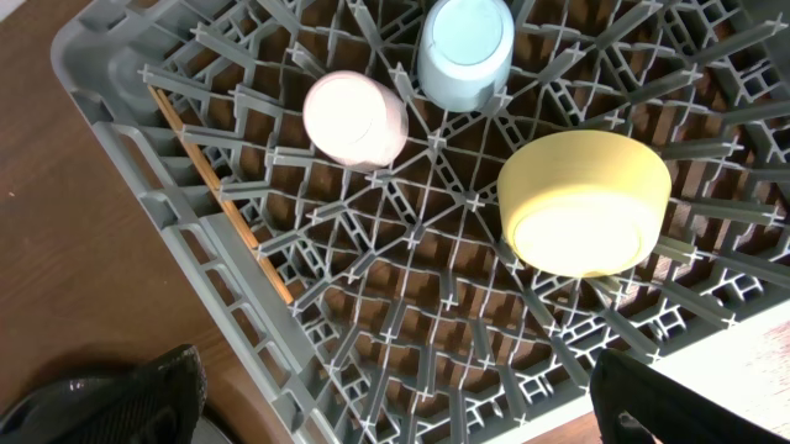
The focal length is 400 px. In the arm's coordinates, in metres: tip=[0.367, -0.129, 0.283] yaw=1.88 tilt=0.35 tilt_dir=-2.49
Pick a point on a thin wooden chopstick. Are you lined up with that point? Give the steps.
Thin wooden chopstick: pixel (224, 204)
Going straight down, the gripper lands at: (429, 229)
Offset right in the image ≈ -0.194 m
Offset up in the image ≈ 0.021 m
Image right, in the arm's axes = (cos(yaw), sin(yaw)) = (cos(1.88), sin(1.88)) = (-0.304, 0.953)
Image up, in the arm's axes = (-sin(yaw), cos(yaw)) = (-0.953, -0.304)
Move = offset right × image right + offset up × image up = -0.194 × (-0.304, 0.953) + 0.021 × (-0.953, -0.304) = (0.039, -0.191) m
New position = tip + move = (0.367, -0.129) + (0.039, -0.191) = (0.406, -0.320) m
Length of the move = √(0.039² + (-0.191)²) = 0.195 m
Lined up (within 0.02 m)? 0.195 ≥ 0.02, so no
